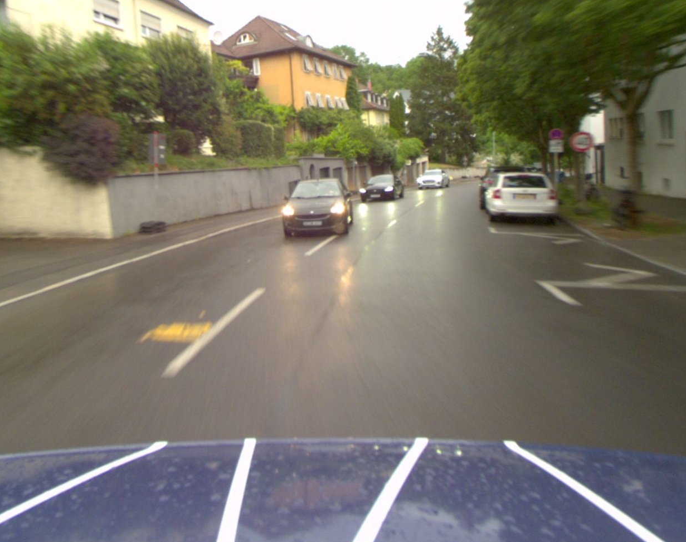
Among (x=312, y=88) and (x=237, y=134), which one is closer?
(x=237, y=134)

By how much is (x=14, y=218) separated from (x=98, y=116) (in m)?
3.81

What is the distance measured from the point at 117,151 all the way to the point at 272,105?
25.0 metres

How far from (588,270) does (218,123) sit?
56.6ft

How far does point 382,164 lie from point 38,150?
36.5m

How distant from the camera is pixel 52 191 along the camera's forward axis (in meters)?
12.8

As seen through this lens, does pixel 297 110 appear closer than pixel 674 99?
No

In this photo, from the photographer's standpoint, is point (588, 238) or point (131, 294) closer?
point (131, 294)

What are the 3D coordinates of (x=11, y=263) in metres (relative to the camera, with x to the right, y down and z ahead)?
(-7.43, -0.07, 10.33)

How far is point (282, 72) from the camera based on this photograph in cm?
4083

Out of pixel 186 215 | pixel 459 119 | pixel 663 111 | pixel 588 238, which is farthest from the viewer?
pixel 459 119

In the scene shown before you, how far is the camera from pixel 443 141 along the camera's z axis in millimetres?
77080

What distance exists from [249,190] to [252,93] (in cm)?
1602

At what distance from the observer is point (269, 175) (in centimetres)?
2519

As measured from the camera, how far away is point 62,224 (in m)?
13.0

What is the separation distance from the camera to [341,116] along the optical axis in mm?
42825

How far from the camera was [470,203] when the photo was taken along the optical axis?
23.1 m

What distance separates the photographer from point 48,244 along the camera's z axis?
12.7 m

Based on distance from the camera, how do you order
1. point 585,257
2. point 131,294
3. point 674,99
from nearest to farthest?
point 131,294
point 585,257
point 674,99

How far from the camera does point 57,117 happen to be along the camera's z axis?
11.9 metres

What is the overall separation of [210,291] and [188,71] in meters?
11.7

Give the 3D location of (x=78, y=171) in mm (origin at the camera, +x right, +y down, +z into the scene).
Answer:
(-7139, -2568, 12355)

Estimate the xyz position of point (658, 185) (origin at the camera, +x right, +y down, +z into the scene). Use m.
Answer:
(12.66, -3.73, 23.42)
